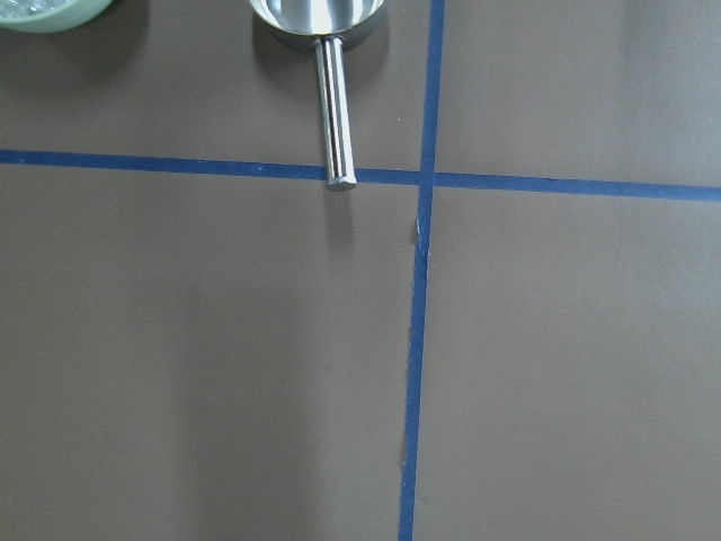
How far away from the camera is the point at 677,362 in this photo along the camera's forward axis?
0.369 metres

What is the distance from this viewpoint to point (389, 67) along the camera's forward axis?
371 millimetres

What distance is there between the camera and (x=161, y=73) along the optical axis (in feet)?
1.216

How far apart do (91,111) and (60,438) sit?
234 mm

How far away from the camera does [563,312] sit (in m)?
0.369

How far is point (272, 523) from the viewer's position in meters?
0.367

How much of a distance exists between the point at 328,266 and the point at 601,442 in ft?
0.753

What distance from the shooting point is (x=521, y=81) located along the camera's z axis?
1.218ft

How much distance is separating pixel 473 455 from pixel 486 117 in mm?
240

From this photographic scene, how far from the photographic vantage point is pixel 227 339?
0.369m

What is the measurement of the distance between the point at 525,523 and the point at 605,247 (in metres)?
0.203

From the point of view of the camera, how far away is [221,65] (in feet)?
1.217

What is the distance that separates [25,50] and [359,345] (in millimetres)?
319

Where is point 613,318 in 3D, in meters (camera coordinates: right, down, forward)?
(0.178, 0.035, 0.369)

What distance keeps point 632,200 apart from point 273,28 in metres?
0.272

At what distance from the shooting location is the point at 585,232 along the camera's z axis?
0.370 m

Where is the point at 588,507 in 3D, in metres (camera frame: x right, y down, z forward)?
(0.160, 0.169, 0.367)

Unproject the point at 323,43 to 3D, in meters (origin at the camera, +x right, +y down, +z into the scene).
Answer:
(-0.024, -0.141, 0.326)
